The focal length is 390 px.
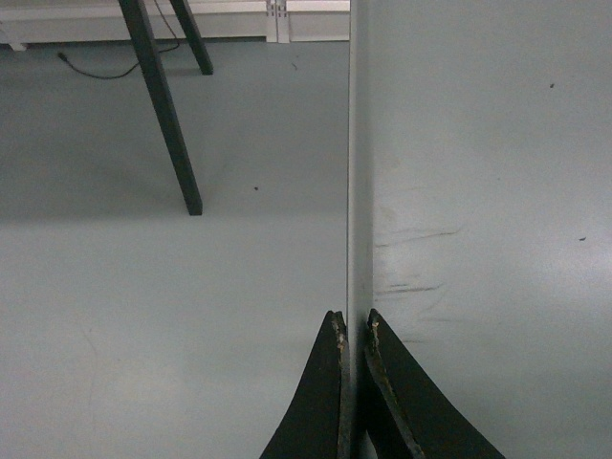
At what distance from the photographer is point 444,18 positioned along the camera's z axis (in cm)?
14.7

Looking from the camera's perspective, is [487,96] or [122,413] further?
[122,413]

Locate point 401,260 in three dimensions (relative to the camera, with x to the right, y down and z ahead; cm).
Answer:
(2.5, 0.7, 11.4)

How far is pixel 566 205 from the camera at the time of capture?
0.120m

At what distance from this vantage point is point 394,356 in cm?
7.9

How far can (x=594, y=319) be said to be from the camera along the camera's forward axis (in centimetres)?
11.5

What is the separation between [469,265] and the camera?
108mm

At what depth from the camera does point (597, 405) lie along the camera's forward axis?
0.106m

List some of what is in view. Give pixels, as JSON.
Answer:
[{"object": "cable", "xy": [104, 77]}]

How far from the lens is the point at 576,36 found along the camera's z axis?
0.461 ft

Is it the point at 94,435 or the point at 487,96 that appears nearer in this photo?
the point at 487,96

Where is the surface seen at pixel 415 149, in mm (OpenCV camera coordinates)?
(33, -30, 130)

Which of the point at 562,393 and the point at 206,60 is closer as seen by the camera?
the point at 562,393

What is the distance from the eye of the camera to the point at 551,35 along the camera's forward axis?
138 millimetres

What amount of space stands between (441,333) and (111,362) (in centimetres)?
100.1

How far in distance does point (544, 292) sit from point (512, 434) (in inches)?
1.57

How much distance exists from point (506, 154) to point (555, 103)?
27mm

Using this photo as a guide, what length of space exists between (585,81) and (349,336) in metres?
0.126
